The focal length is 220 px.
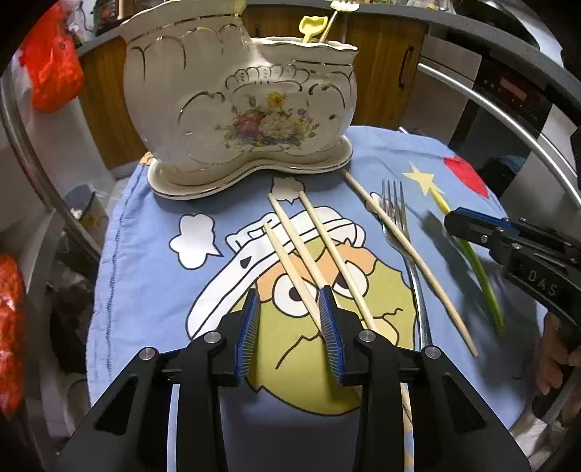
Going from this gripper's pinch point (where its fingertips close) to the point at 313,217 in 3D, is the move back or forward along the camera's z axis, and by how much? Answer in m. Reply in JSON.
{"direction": "forward", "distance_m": 0.036}

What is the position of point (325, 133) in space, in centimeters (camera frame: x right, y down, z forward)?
(2.5, -7.6, 14.6)

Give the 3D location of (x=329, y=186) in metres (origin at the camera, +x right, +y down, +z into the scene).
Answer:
(0.033, -0.047, 0.190)

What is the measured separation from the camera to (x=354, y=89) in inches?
5.22

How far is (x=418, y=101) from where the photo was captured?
0.461 metres

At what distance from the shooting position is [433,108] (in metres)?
0.421

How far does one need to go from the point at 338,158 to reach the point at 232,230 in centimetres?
10.7

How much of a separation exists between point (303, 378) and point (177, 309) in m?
0.084

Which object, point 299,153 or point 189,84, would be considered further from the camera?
point 299,153

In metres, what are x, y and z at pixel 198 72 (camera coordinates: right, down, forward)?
(-0.049, -0.088, 0.085)

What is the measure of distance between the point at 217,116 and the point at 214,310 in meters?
0.114

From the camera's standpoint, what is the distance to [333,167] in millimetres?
172

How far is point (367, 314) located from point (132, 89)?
0.640 feet

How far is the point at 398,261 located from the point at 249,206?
12.0 cm

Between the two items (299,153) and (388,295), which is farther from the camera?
(299,153)

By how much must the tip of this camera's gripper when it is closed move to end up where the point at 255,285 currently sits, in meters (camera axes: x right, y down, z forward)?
(-0.021, -0.007, 0.003)

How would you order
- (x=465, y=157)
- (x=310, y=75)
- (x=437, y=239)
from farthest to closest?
(x=465, y=157) → (x=437, y=239) → (x=310, y=75)

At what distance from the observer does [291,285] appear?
5.34 inches

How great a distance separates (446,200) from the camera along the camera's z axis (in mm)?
196

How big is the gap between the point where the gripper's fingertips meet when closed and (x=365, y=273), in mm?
54

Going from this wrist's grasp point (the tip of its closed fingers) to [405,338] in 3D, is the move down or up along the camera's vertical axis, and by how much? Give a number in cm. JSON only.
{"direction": "down", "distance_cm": 2.6}

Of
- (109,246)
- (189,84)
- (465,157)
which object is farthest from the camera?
(465,157)

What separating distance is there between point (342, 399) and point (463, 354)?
0.093 m

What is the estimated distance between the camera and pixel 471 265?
131 mm

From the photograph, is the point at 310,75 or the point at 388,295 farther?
the point at 388,295

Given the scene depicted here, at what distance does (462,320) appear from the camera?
4.76 inches

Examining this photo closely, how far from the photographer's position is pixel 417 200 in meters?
0.190
